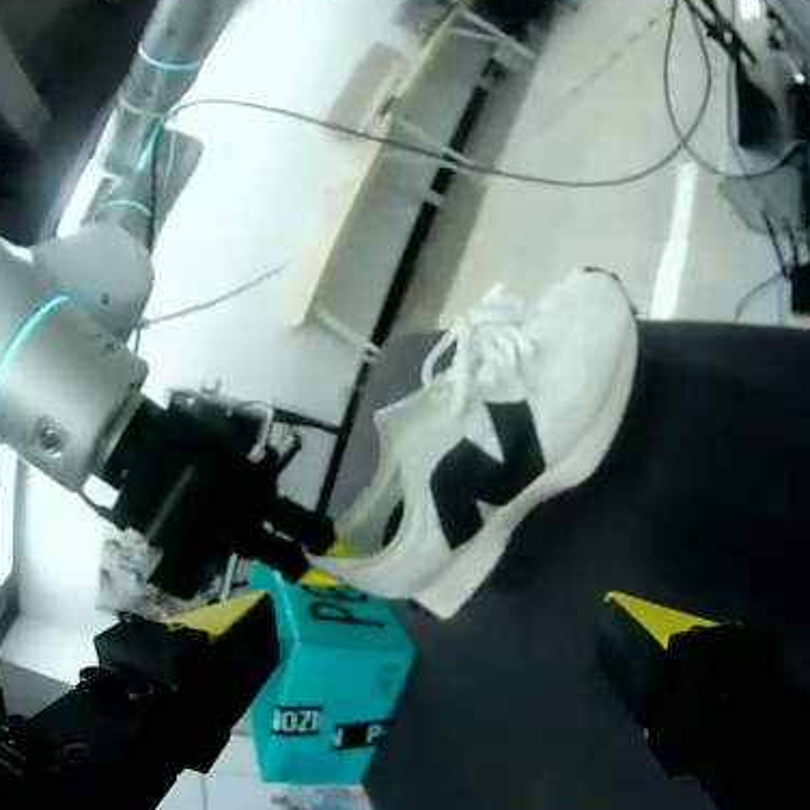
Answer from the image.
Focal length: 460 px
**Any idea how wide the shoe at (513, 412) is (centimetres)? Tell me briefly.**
Roughly 11.1 centimeters.

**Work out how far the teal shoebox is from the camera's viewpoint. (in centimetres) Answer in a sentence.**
That's 48.1 centimeters.

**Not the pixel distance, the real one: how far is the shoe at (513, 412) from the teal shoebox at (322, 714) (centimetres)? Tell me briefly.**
Roughly 46.5 centimeters.

